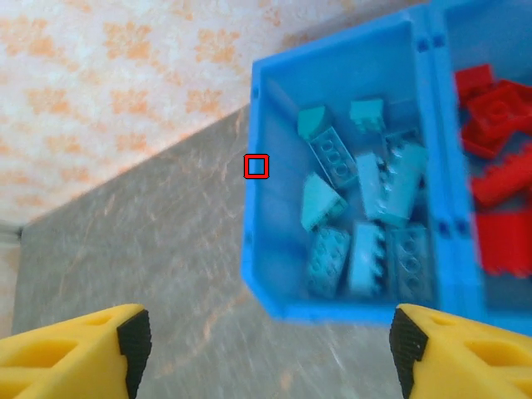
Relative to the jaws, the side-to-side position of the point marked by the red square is 0.5 inches to the left.
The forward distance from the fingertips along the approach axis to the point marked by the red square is 7.6 inches.
